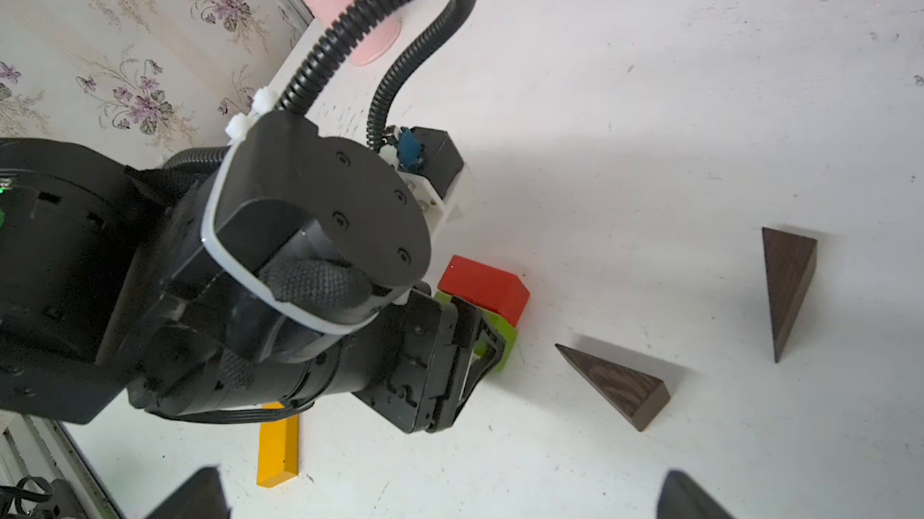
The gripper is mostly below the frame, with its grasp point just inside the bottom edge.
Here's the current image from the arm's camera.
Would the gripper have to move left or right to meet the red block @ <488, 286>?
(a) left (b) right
(b) right
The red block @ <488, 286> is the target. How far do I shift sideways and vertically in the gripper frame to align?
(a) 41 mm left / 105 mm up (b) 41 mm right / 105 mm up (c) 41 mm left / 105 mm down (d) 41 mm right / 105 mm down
(d) 41 mm right / 105 mm down
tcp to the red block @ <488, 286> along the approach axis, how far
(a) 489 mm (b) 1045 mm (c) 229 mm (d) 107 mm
(c) 229 mm
